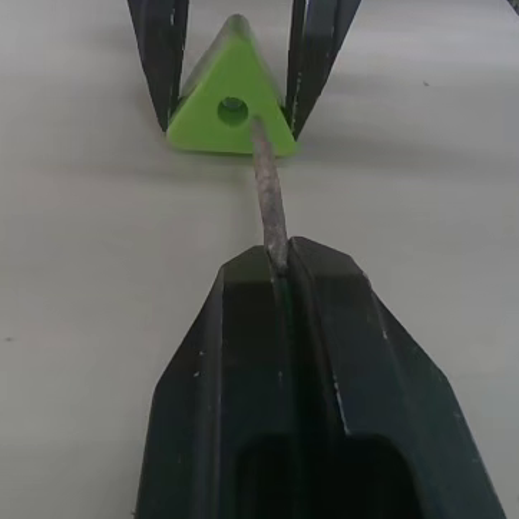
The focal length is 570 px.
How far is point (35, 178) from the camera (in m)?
0.14
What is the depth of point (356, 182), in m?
0.14
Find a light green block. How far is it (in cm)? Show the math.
Position in the image: (231, 88)
Edge pixels: (231, 152), (236, 16)
Span in the image = sqrt((236 - 231)^2 + (152 - 16)^2) = 136 px
Actual span: about 3.4 cm
Distance = focal length * actual span / span in the image = 570 * 3.4 / 136 = 14.2 cm
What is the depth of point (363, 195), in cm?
14.0
